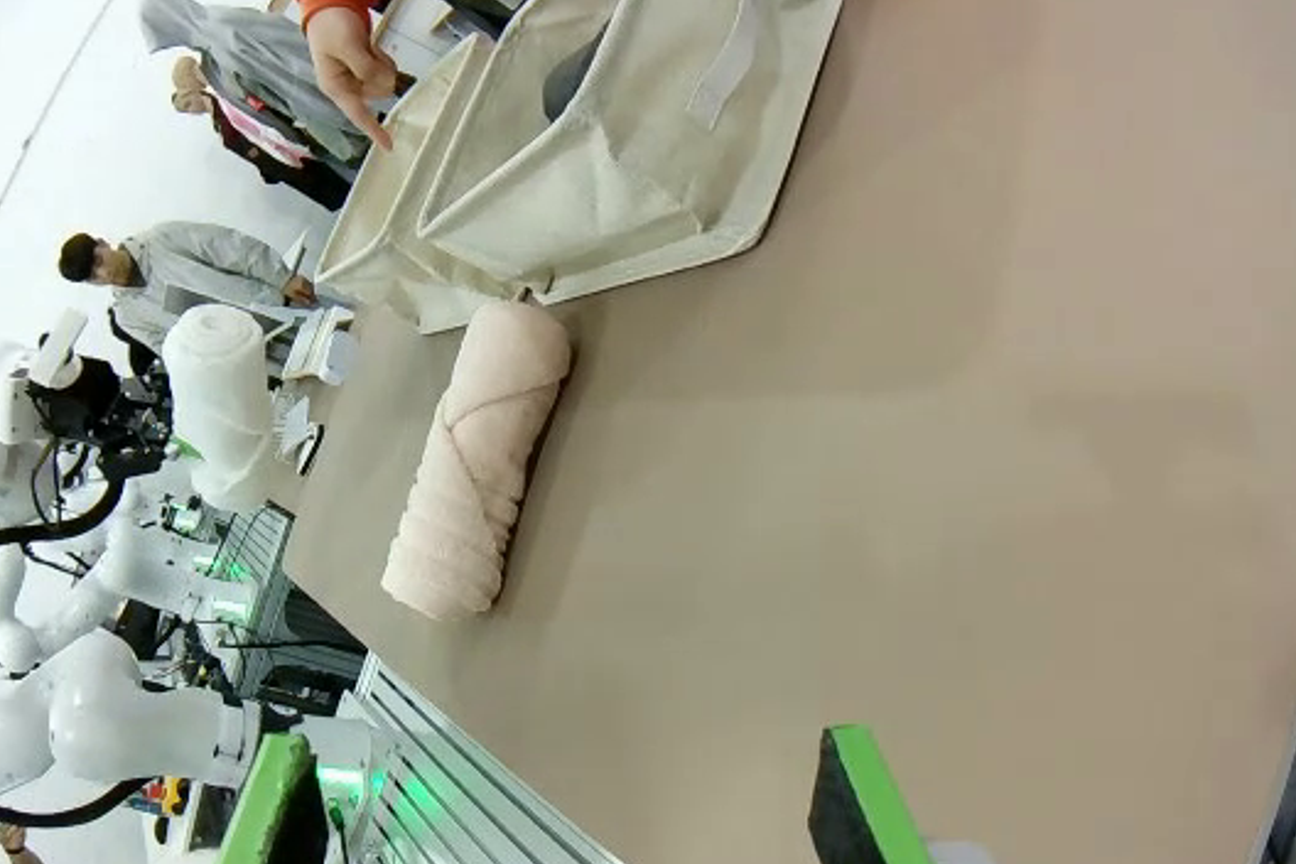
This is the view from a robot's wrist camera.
Prompt: In the real world, how wide is the pink-beige towel, in cm? Answer in a sentence.
Response: I'd put it at 7.4 cm.

Prompt: What's the real length of the pink-beige towel, longest dimension, in cm? Tell me briefly.
Response: 21.5 cm, roughly.

Prompt: How far into the scene is the pink-beige towel, counting from the camera, in cm? Answer in a sentence.
Response: I'd estimate 56.9 cm.

